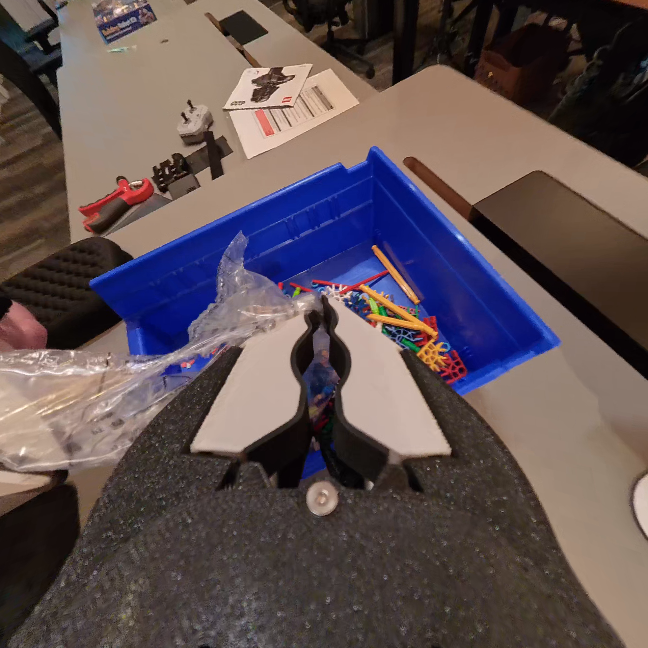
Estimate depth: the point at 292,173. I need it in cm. 40.1 centimeters.
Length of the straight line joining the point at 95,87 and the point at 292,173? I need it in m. 1.037 meters.
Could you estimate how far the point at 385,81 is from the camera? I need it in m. 2.052 meters.
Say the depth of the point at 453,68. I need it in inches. 70.9 inches.
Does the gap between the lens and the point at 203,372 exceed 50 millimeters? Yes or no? Yes.
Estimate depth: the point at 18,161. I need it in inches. 100.4 inches.
